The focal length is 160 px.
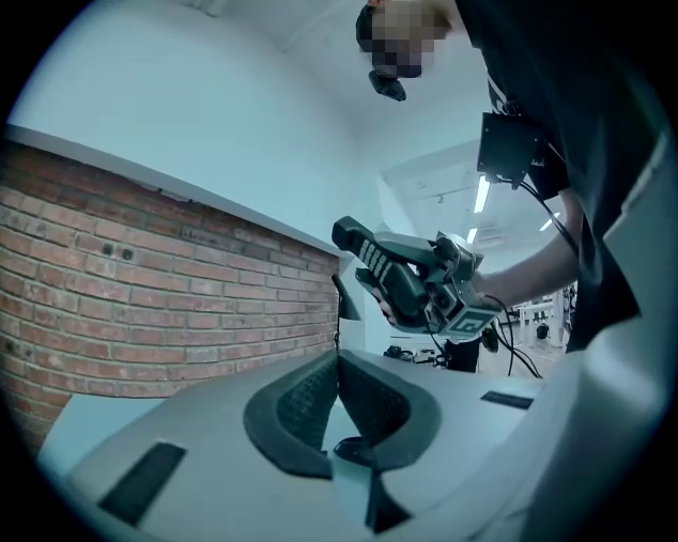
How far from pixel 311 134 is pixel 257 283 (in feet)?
3.24

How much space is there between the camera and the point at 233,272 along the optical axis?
0.56 m

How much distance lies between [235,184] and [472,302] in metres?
0.68

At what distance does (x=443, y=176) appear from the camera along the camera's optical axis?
2308mm

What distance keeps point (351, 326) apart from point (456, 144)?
1517 mm

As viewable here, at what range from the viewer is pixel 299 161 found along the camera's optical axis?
2.427 feet

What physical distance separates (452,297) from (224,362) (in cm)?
69.7

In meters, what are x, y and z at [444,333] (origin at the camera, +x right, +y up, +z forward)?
(0.128, -0.076, 0.170)

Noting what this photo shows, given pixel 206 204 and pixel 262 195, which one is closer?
pixel 206 204

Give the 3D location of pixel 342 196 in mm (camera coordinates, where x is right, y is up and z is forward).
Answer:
(25, 508, 1035)

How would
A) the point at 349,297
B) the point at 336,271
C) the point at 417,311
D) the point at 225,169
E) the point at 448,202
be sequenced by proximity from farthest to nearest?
1. the point at 448,202
2. the point at 336,271
3. the point at 349,297
4. the point at 225,169
5. the point at 417,311

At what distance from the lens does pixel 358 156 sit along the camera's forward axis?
53.49 inches

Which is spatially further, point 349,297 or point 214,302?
point 349,297

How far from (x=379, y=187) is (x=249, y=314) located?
111.4 cm

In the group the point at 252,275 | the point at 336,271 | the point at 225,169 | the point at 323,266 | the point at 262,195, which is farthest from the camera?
the point at 336,271

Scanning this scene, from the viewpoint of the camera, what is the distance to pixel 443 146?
0.91 metres

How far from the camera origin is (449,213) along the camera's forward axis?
10.970 feet

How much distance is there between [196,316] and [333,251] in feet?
2.47

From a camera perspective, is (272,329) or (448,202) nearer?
(272,329)

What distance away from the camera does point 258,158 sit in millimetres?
543

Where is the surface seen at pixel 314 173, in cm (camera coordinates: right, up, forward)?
(-13.6, 55.1, 82.7)

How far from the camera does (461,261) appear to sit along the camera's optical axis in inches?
6.35

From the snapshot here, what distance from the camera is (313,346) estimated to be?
83.9cm
